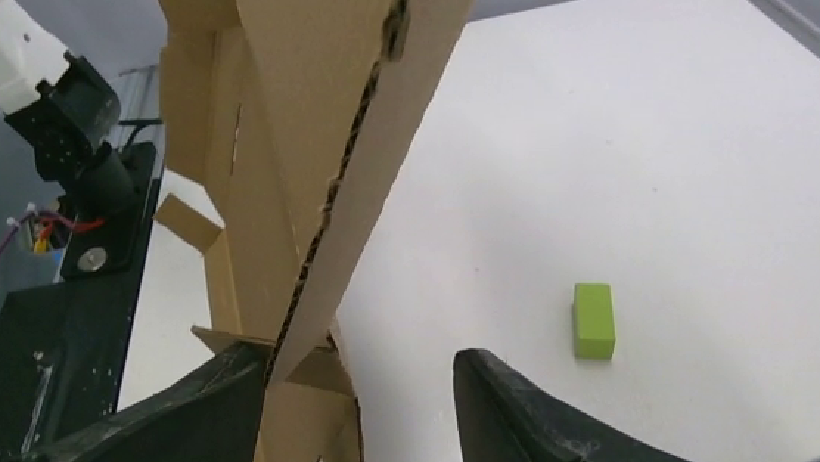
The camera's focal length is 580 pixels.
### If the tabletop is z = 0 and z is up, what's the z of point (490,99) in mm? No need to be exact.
0

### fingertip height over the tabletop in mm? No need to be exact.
247

